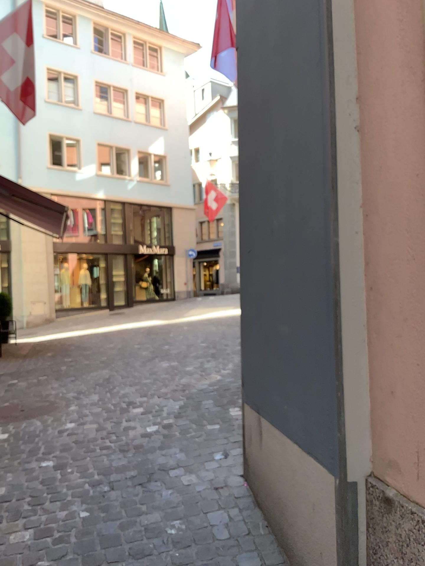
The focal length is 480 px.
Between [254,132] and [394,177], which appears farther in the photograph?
[254,132]

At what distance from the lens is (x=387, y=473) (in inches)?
57.2

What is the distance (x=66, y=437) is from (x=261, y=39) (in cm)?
284

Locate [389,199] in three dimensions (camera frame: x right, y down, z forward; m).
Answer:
(0.52, -0.24, 1.41)

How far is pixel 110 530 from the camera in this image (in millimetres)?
2213

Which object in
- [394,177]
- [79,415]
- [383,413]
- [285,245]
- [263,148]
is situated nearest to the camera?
[394,177]

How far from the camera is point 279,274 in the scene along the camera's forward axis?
200cm

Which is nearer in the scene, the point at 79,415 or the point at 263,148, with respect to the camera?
the point at 263,148

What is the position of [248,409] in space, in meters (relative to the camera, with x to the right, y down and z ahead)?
(0.18, 0.67, 2.51)

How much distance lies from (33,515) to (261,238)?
1780 mm

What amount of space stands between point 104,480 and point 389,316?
199 cm

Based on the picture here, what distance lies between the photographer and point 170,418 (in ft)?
12.0

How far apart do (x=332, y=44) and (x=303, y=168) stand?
408mm

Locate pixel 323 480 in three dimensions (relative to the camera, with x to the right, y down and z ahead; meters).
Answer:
(0.38, 0.68, 1.65)

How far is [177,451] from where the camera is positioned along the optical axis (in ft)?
9.88

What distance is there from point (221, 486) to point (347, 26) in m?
2.19

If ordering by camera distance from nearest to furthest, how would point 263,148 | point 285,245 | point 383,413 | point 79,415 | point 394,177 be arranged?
1. point 394,177
2. point 383,413
3. point 285,245
4. point 263,148
5. point 79,415

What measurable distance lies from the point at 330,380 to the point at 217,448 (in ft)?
5.32

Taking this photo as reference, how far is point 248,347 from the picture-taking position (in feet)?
8.06

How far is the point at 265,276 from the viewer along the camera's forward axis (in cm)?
218

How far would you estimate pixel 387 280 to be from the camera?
143cm

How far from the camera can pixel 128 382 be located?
4887mm
